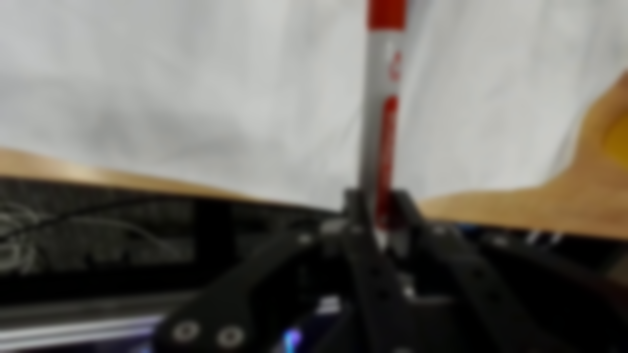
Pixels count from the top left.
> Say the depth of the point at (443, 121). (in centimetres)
30.2
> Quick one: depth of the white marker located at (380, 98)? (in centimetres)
14.9
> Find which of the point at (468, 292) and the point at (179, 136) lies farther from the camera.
point at (179, 136)
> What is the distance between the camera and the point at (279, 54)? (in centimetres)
23.9
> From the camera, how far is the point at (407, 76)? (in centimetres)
27.0
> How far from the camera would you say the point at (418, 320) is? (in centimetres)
8.7
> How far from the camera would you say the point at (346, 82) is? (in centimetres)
26.3
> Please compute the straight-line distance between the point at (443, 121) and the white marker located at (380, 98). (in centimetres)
17.3
